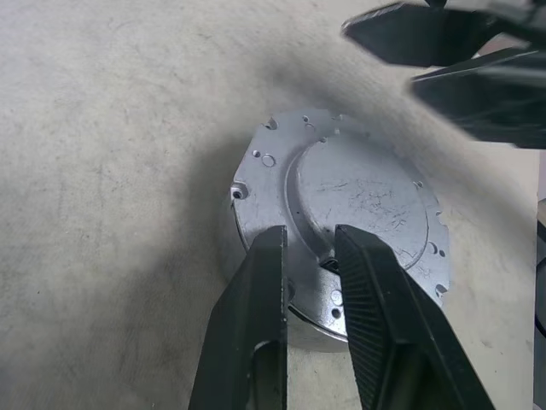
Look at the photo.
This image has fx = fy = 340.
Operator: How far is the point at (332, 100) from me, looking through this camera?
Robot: 20.6 cm
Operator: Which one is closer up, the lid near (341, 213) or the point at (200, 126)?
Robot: The lid near (341, 213)
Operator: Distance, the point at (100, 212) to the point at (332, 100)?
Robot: 15.1 cm
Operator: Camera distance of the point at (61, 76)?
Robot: 12.6 cm
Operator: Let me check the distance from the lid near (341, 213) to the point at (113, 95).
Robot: 10.2 cm
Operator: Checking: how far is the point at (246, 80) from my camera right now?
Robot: 17.6 cm
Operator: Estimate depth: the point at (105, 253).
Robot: 10.3 cm
